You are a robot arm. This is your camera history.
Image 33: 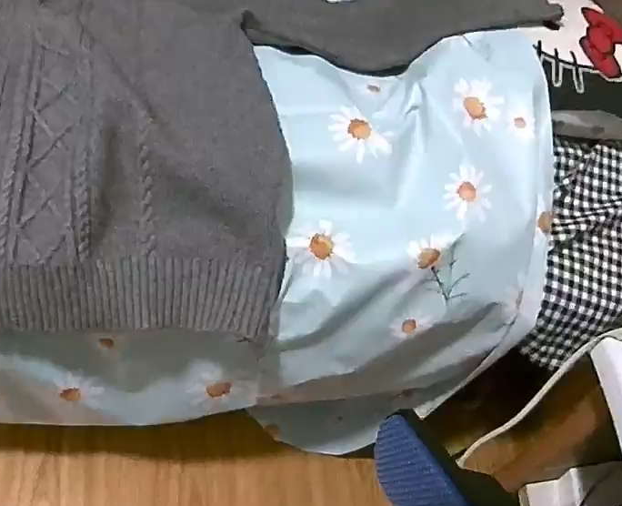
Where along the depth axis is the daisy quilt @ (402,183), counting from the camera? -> Estimated at 49.5 centimeters.
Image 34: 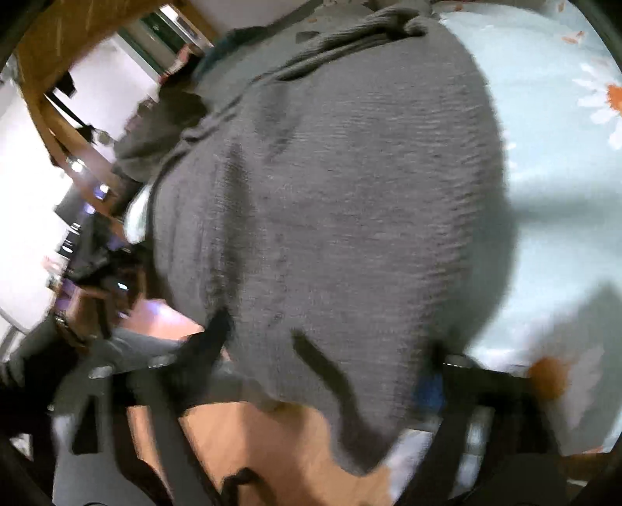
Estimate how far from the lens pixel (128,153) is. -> That's 56.4 centimeters.
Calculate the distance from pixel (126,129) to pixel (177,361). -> Best guess: 236.8 centimeters.
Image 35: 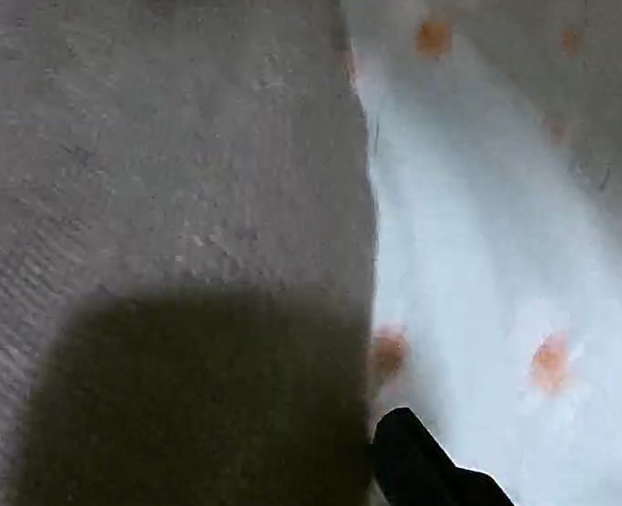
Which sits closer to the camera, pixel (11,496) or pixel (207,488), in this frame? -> Pixel (11,496) is nearer.
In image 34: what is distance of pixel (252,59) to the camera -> 52.1 centimeters from the camera.
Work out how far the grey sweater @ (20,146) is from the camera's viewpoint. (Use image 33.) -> The grey sweater @ (20,146) sits about 41.9 centimeters away.
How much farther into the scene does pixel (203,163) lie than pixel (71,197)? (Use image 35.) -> The gap is 2.7 centimeters.
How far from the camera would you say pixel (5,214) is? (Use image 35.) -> Pixel (5,214) sits about 11.8 centimeters away.
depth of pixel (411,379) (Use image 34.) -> It's 7.5 centimeters away.
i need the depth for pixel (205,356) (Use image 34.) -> Close to 8.1 centimeters.
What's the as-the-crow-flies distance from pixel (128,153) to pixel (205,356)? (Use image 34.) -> About 82.7 centimeters apart.
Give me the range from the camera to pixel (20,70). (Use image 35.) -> 13.7 centimeters.
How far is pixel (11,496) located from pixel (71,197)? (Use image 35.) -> They're about 7.3 centimeters apart.
